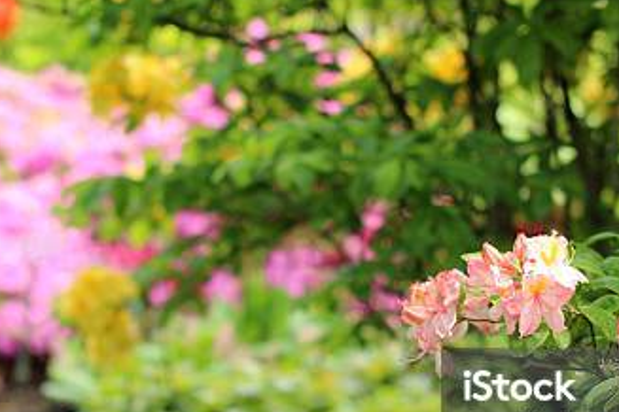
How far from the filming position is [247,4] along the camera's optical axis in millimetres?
3941

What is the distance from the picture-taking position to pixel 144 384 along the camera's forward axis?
18.1ft

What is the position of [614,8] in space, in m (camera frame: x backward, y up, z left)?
(-3.16, 0.37, -0.57)

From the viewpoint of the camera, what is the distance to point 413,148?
128 inches

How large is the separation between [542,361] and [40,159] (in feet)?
14.7

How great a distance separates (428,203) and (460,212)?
0.13 metres

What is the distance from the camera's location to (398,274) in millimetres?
3450

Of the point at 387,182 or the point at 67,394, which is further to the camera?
the point at 67,394

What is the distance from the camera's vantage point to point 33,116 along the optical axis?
6.78 meters

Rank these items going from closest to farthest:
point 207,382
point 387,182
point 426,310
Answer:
point 426,310 → point 387,182 → point 207,382

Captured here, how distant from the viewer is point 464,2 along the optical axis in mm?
3562

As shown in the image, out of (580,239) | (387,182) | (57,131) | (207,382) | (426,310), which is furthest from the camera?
(57,131)

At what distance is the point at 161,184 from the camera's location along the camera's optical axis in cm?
361

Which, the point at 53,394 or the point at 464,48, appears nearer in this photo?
the point at 464,48

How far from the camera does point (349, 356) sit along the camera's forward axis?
565cm

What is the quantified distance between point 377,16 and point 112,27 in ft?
3.04

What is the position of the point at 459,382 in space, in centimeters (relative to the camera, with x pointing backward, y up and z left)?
(-327, -34, -29)

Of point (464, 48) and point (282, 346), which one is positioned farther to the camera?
point (282, 346)

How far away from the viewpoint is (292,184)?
3.62 m

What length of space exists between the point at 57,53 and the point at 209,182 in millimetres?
1402

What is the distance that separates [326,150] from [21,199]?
3.23 meters

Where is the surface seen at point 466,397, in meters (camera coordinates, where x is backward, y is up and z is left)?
(-3.26, -0.37, -0.30)

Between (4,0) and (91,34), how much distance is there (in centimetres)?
259
